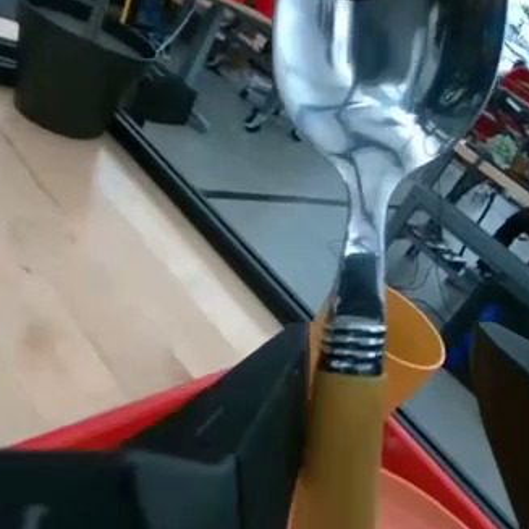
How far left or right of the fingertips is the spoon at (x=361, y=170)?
Left by 0.6 centimeters.
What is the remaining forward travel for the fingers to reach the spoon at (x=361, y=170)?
1.2 centimeters.
